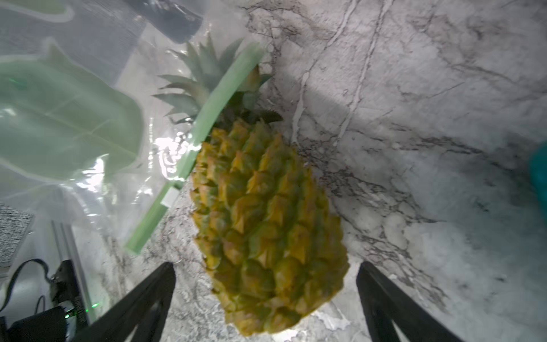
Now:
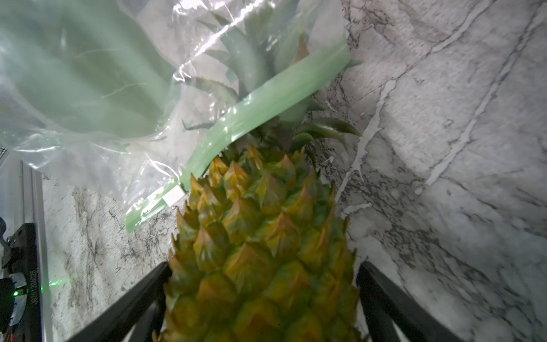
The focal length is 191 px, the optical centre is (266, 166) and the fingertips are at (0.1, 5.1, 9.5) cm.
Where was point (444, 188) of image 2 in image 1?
[350, 137]
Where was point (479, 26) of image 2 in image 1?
[352, 21]
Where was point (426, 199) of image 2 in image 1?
[340, 148]
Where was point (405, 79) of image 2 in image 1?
[314, 69]
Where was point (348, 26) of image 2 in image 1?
[272, 41]
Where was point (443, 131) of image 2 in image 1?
[343, 98]
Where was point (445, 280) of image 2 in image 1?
[360, 198]
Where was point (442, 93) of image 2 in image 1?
[338, 72]
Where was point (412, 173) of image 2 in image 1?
[329, 133]
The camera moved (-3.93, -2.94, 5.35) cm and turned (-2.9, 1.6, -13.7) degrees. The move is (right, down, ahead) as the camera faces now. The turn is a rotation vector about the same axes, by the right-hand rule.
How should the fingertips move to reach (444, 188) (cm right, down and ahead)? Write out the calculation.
Same point in image 1: (350, 137)
Lens distortion: small
With the camera's turn undone = (350, 137) rotated by (2.9, -1.6, 13.7) degrees = (350, 148)
Shift in x = 350 − 444 = -94 px
Pixels from centre = 350 − 266 = 84 px
Depth = (focal length × move right − pixels from centre × move ahead) ÷ shift = (191 × (-3.93) − 84 × 5.35) ÷ (-94) = (-750.63 − 449.4) ÷ (-94) = -1200.03 ÷ (-94) = 12.8 cm
Right of the camera = (x − centre x) × depth ÷ focal length = (444 − 266) × 12.8 ÷ 191 = 11.9 cm
Down from the camera = (y − centre y) × depth ÷ focal length = (188 − 166) × 12.8 ÷ 191 = 1.5 cm
Offset = (right, down, depth) − fingertips = (11.9, 1.5, 12.8) − (0.1, 5.1, 9.5) = (11.8, -3.6, 3.3) cm
Would closing now pinch that exact spot? no
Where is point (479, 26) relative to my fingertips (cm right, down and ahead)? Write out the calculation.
Same point in image 1: (352, 21)
Lens distortion: small
With the camera's turn undone = (352, 21) rotated by (2.9, -1.6, 13.7) degrees = (382, 32)
Shift in x = 382 − 479 = -97 px
Pixels from centre = 382 − 266 = 116 px
Depth = (focal length × move right − pixels from centre × move ahead) ÷ shift = (191 × (-3.93) − 116 × 5.35) ÷ (-97) = (-750.63 − 620.6) ÷ (-97) = -1371.23 ÷ (-97) = 14.1 cm
Right of the camera ≈ 15.8 cm
Down from the camera ≈ -9.6 cm
Offset = (right, down, depth) − fingertips = (15.8, -9.6, 14.1) − (0.1, 5.1, 9.5) = (15.7, -14.7, 4.6) cm
Would closing now pinch that exact spot? no
